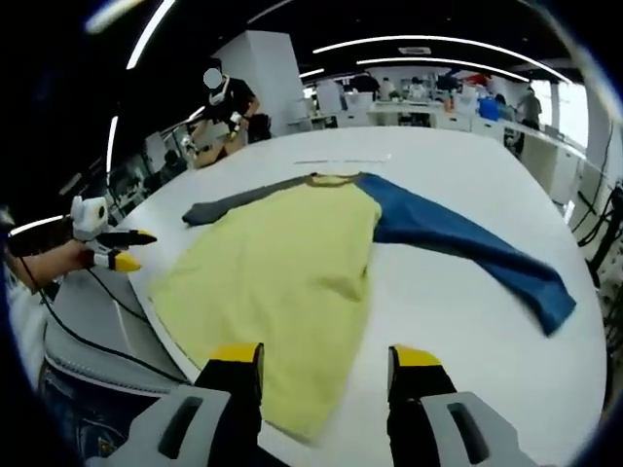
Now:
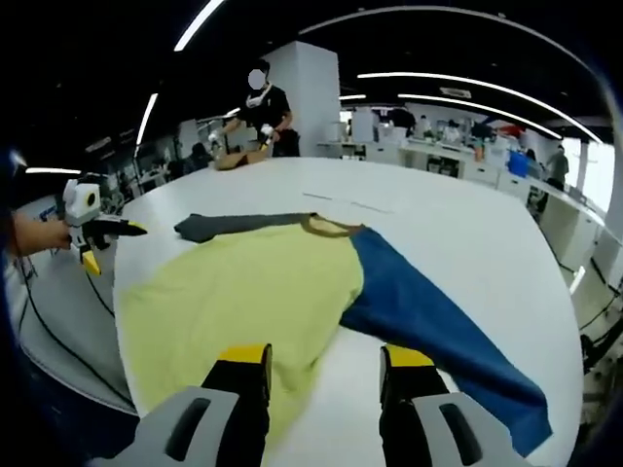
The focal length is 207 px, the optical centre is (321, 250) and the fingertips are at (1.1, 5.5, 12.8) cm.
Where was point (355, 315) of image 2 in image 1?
[383, 232]
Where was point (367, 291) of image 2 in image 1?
[386, 215]
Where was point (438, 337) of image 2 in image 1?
[454, 234]
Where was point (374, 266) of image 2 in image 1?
[383, 197]
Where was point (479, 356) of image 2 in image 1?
[490, 244]
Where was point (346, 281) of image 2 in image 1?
[365, 211]
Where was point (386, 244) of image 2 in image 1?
[388, 182]
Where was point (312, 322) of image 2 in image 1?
[349, 244]
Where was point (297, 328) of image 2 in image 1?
[338, 252]
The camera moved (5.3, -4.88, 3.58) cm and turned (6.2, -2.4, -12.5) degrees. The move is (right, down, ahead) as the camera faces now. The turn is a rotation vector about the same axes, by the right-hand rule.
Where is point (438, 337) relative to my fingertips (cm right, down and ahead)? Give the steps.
Match in image 1: (454, 234)
Lens distortion: too large to triangulate
Depth by eye ≈ 17.8 cm
Right of the camera ≈ 12.2 cm
Down from the camera ≈ 9.1 cm
From the fingertips = (right, down, depth) − fingertips = (12.2, 9.1, 17.8) − (1.1, 5.5, 12.8) = (11.1, 3.6, 5.0) cm
Between the fingers? no
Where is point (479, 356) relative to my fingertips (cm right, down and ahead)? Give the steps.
Match in image 1: (490, 244)
Lens distortion: too large to triangulate
Depth by eye ≈ 14.4 cm
Right of the camera ≈ 16.1 cm
Down from the camera ≈ 10.9 cm
From the fingertips = (right, down, depth) − fingertips = (16.1, 10.9, 14.4) − (1.1, 5.5, 12.8) = (15.0, 5.4, 1.6) cm
Between the fingers? no
